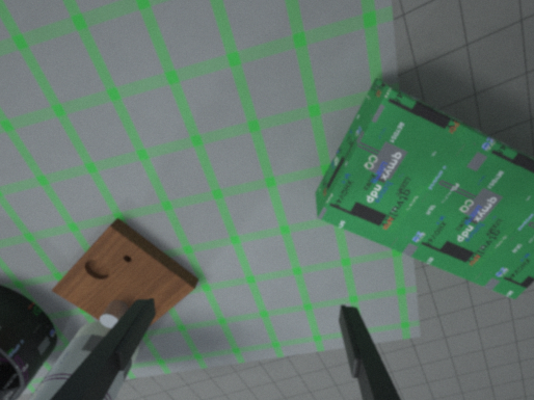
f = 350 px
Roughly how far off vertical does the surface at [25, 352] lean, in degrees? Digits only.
1
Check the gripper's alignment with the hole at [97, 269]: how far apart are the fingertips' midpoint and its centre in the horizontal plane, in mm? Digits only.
145
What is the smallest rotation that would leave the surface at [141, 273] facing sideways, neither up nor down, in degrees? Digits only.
90
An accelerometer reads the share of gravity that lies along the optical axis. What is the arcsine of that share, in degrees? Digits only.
64
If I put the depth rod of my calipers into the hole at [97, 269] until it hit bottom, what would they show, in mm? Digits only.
5
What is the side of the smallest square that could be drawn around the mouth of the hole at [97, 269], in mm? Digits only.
18
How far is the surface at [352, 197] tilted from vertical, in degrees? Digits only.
90
